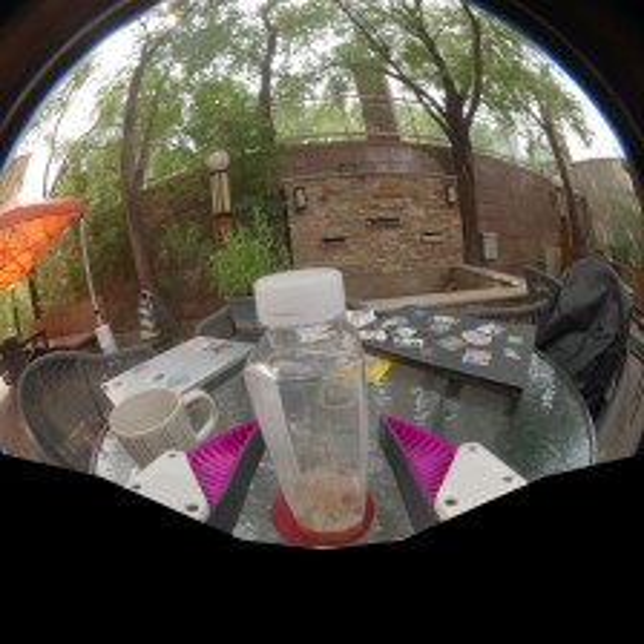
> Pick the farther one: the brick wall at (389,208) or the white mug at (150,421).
My answer is the brick wall.
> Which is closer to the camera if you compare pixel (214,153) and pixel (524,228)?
Pixel (214,153), I think.
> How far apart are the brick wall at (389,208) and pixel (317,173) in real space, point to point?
roughly 1.09m
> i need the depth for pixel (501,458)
Close to 0.17m.
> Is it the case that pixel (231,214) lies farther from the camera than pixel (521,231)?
no
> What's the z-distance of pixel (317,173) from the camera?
I'd estimate 3.00m.
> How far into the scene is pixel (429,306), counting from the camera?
It's roughly 1.64m from the lens.
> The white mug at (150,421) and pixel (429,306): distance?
I'd say 1.71m.
